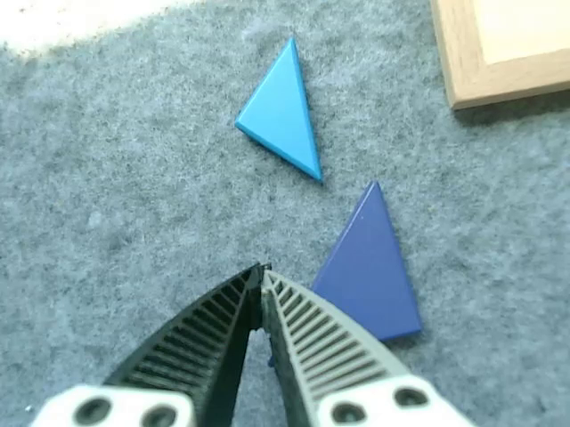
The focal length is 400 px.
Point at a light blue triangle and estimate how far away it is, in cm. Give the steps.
Position in the image: (280, 110)
Opposite edges: (235, 123), (308, 109)
Apparent size = sqrt((308 - 235)^2 + (123 - 109)^2) = 74 px
Actual size ≈ 2.4 cm
Depth = focal length * actual size / apparent size = 400 * 2.4 / 74 = 13.0 cm
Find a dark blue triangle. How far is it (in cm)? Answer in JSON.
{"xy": [370, 268], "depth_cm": 11.9}
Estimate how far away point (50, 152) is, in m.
0.155
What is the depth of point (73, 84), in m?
0.155
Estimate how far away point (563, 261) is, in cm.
11.8
